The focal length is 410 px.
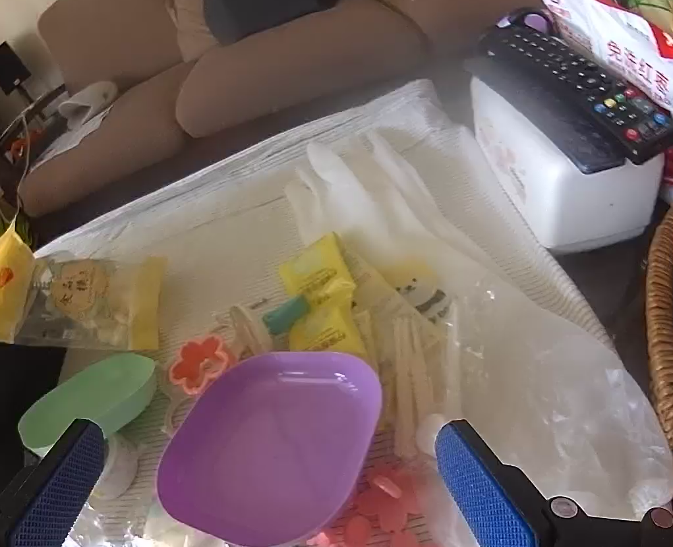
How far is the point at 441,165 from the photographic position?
0.387 m

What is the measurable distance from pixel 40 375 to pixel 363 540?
35.3cm

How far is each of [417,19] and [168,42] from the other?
839 millimetres

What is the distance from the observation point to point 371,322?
27.5cm

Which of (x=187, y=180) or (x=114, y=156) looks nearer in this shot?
(x=187, y=180)

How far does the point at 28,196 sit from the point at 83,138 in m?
0.253

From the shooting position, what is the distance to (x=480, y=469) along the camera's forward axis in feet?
0.277

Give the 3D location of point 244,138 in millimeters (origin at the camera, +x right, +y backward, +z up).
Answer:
(-219, -948, 336)

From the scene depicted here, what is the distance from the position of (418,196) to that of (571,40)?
20.6 cm

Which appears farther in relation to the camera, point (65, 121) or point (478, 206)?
point (65, 121)

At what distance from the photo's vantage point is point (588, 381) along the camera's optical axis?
181 mm

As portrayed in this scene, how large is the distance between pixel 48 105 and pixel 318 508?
1696mm

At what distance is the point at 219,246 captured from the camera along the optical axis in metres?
0.412

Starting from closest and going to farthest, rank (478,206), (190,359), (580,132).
1. (580,132)
2. (190,359)
3. (478,206)

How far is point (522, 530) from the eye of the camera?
63mm

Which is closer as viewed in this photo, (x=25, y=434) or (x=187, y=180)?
(x=25, y=434)

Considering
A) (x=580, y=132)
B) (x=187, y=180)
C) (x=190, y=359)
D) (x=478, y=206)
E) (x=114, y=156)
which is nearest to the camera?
(x=580, y=132)

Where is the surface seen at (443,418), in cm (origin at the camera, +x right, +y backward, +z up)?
(5.7, -19.6, -7.3)

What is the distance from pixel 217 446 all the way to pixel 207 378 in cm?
5.3

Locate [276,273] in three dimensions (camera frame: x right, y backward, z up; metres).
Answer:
(-0.054, -0.362, 0.000)

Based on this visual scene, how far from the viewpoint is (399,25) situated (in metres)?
0.844

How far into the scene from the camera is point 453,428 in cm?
10.3

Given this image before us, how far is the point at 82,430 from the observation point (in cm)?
8.4
